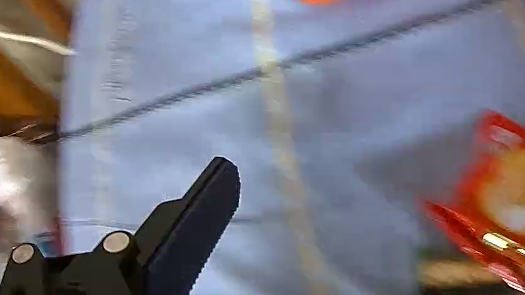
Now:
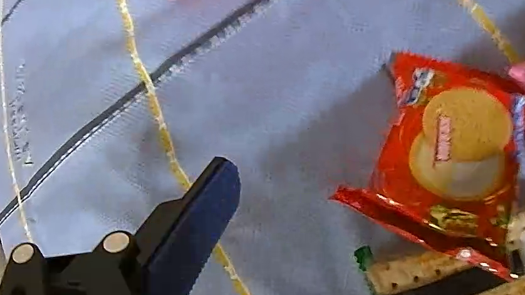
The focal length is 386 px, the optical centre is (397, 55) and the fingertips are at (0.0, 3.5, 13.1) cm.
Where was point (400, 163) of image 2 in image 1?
[470, 193]
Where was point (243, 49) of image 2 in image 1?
[362, 69]
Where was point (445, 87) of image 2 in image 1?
[514, 146]
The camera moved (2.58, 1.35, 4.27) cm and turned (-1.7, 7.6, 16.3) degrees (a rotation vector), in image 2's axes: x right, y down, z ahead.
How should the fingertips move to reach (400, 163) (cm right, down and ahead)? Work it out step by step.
Match in image 1: (470, 193)
Lens distortion: too large to triangulate
Estimated depth ≈ 13.3 cm
Right of the camera = (x − centre x) × depth / focal length = (400 − 397) × 13.3 / 386 = 0.1 cm
Down from the camera = (y − centre y) × depth / focal length = (163 − 55) × 13.3 / 386 = 3.7 cm
From the fingertips = (right, down, depth) − fingertips = (0.1, 3.7, 13.3) − (0.0, 3.5, 13.1) = (0.1, 0.2, 0.2) cm
Is that point where the fingertips would close? yes
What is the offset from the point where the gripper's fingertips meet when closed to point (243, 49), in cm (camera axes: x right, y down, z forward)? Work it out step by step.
Match in image 1: (362, 69)
Lens distortion: too large to triangulate
Estimated depth ≈ 16.4 cm
Right of the camera ≈ -6.9 cm
Down from the camera ≈ -0.3 cm
From the fingertips = (right, down, depth) − fingertips = (-6.9, -0.3, 16.4) − (0.0, 3.5, 13.1) = (-6.9, -3.8, 3.3) cm
Is that point where the fingertips would close? no
